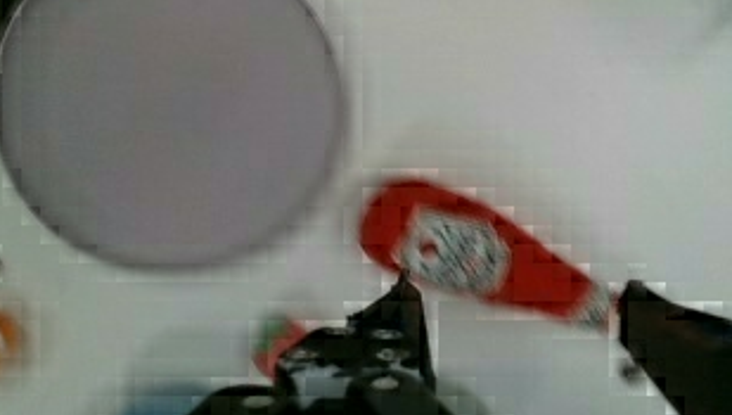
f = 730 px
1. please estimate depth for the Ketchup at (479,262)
0.517 meters
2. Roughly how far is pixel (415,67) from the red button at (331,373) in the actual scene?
This image doesn't seem to have a red button in it.
